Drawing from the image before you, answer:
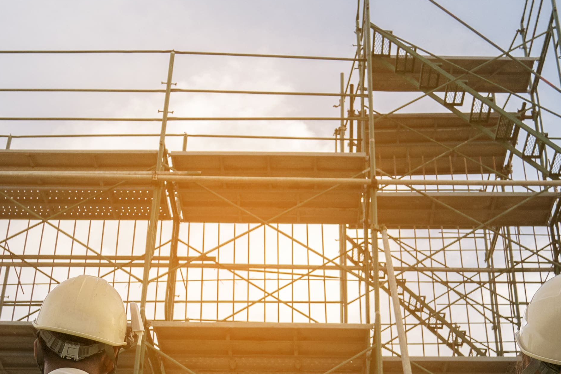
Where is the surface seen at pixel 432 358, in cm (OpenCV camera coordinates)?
(180, 203, 1082)

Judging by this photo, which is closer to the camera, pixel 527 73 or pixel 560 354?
pixel 560 354

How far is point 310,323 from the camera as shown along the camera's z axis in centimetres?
1087

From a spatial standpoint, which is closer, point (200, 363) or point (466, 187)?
point (200, 363)

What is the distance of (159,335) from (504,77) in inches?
269

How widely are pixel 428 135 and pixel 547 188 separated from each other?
2571mm

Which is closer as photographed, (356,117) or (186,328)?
(186,328)

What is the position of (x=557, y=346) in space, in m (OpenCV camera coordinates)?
(0.78, 0.45, 2.56)

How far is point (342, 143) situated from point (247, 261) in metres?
3.84

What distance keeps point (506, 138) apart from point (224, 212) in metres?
4.36

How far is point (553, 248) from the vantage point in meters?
13.6

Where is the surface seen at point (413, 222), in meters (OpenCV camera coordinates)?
(1.93, 0.51, 13.43)

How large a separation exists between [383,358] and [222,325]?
2.18 meters

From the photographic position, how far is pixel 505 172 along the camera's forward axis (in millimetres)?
14734

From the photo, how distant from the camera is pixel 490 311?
44.7 ft

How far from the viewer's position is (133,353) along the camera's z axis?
1188cm

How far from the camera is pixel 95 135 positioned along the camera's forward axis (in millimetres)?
13034

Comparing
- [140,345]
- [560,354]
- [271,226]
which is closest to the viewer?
[560,354]

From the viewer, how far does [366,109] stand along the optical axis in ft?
44.9

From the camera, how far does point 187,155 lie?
490 inches

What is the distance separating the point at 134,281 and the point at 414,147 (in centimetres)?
498

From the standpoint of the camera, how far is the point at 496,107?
12.6 m

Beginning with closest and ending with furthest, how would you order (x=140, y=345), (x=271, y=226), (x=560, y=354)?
(x=560, y=354), (x=140, y=345), (x=271, y=226)
